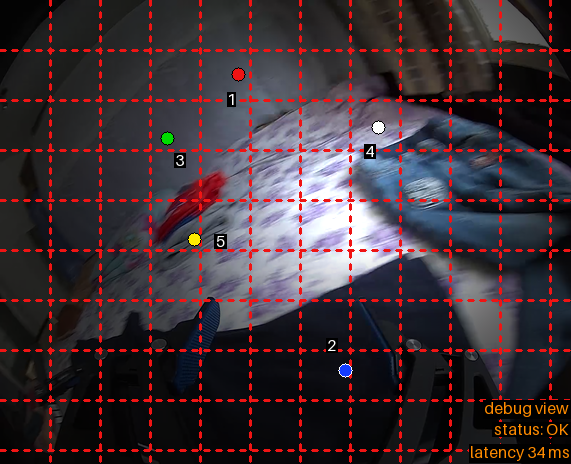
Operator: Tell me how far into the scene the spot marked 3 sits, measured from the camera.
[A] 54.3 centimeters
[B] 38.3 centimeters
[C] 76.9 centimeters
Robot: [C] 76.9 centimeters
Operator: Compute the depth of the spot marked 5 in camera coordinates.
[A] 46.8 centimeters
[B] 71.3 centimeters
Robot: [A] 46.8 centimeters
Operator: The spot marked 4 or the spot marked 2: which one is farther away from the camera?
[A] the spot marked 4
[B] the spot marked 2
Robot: [A] the spot marked 4
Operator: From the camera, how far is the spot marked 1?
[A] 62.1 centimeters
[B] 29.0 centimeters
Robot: [A] 62.1 centimeters
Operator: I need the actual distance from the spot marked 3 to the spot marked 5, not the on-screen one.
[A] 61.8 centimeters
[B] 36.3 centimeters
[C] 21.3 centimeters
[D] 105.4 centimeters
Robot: [A] 61.8 centimeters
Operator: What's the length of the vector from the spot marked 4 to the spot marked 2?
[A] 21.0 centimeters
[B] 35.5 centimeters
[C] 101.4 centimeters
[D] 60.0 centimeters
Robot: [D] 60.0 centimeters
